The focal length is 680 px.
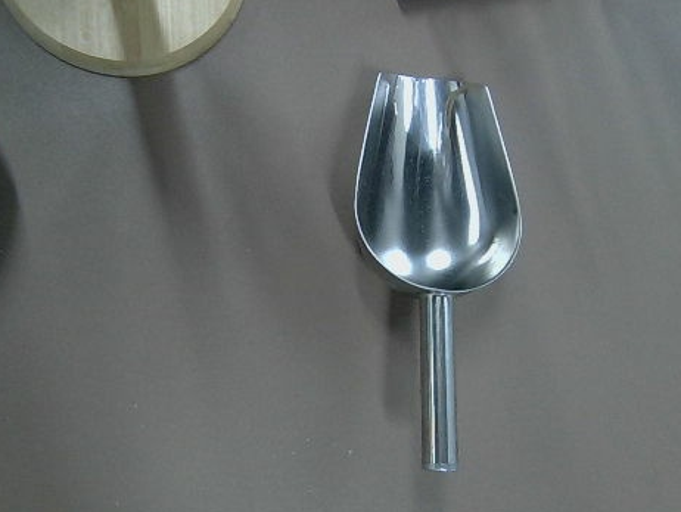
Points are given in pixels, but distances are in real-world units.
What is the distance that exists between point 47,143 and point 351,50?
7.57 inches

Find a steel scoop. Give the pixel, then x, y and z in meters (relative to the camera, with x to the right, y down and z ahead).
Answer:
[439, 192], at (0.058, -0.037, 0.406)

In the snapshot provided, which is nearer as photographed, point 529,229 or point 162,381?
point 162,381

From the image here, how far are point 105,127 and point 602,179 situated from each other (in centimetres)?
31.3

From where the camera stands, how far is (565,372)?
16.96 inches

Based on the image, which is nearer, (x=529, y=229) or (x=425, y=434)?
(x=425, y=434)

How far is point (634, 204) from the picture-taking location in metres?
0.46

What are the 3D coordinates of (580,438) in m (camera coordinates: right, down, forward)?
(0.147, 0.113, 0.426)

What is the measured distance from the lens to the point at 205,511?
37.4cm

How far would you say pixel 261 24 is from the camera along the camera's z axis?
0.43m

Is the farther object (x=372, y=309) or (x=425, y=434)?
(x=372, y=309)

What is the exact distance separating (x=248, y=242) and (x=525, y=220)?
0.18 meters

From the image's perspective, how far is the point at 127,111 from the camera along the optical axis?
0.40 metres

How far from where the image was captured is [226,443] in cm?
38.2

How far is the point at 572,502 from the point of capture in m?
0.42

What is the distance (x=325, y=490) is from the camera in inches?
15.33

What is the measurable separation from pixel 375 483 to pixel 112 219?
21.7cm

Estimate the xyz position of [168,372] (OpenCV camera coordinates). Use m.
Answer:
(-0.098, 0.067, 0.381)
